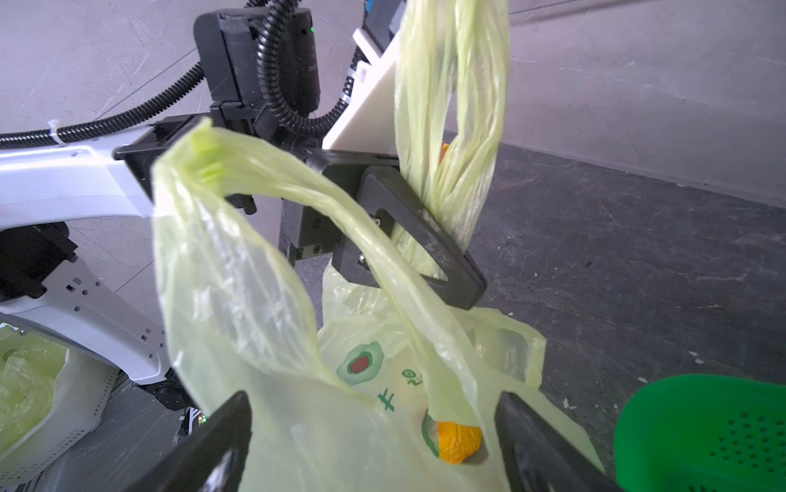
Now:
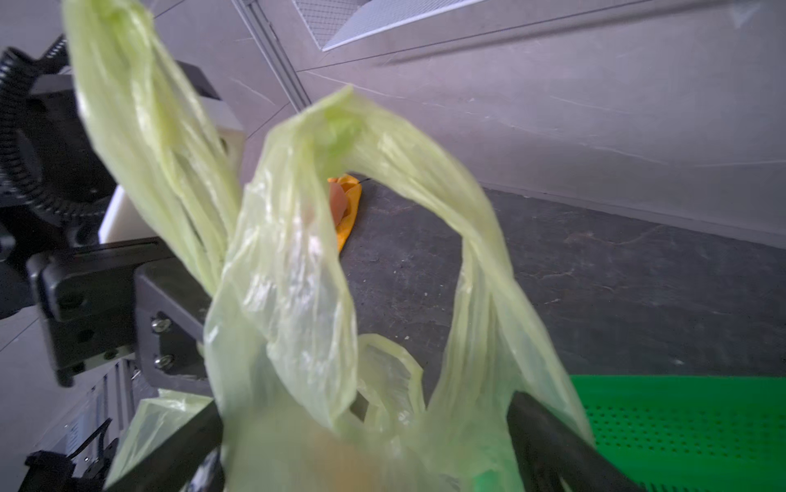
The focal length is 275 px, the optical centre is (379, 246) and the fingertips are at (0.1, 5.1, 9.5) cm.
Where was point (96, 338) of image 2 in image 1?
[321, 228]
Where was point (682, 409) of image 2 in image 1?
out of view
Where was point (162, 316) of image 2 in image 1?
[381, 214]
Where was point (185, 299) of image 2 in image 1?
[406, 200]
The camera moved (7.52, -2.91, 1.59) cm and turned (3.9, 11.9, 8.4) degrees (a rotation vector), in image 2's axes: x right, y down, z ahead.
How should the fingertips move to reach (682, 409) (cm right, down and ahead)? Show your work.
Same point in image 1: out of view, so can't triangulate
Depth by eye ~ 18.5 cm
Right of the camera ~ 20.4 cm
Down from the camera ~ 10.2 cm
Offset = (right, down, depth) - fingertips = (20.4, 10.2, 18.5) - (0.1, 5.1, 9.5) = (20.3, 5.1, 9.0) cm
Between the fingers? no
